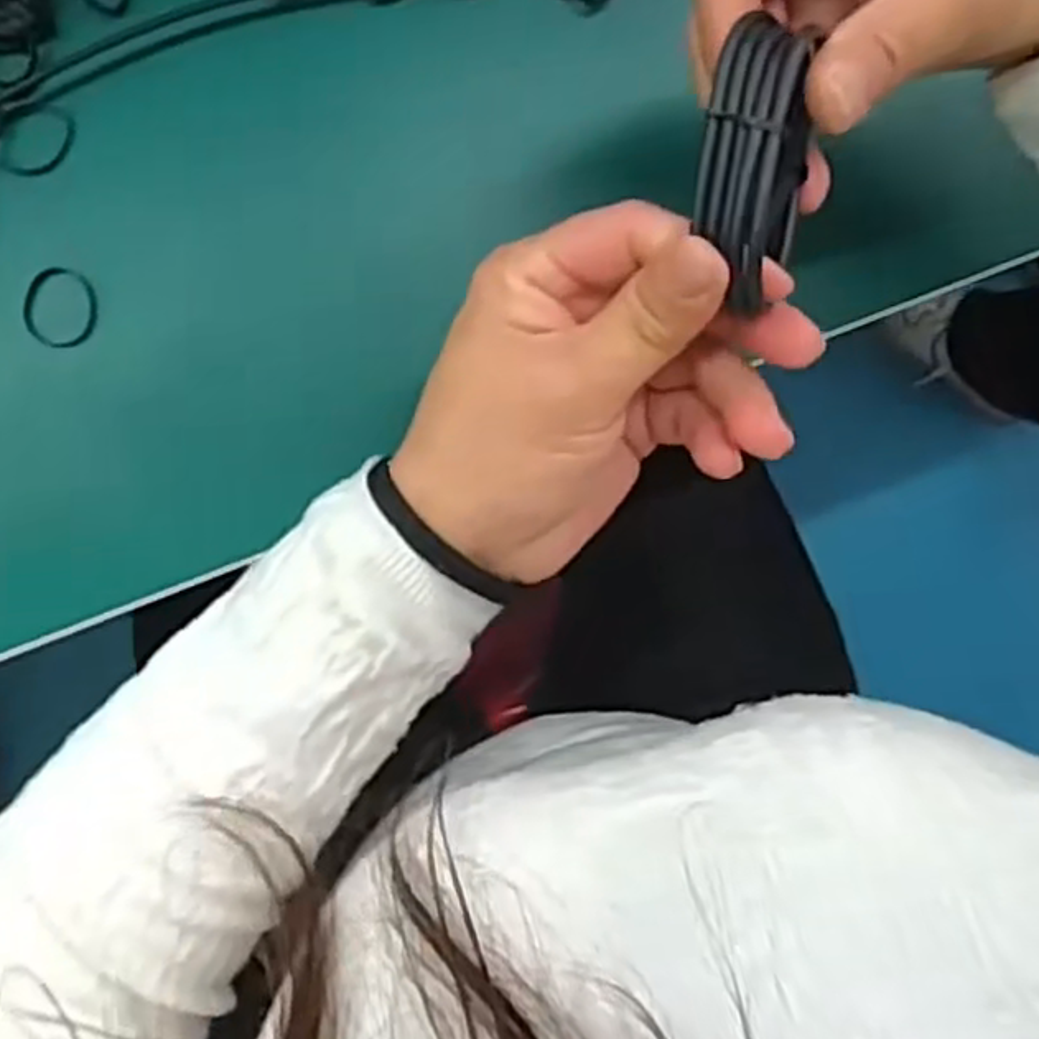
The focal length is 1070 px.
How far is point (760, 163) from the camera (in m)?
0.253
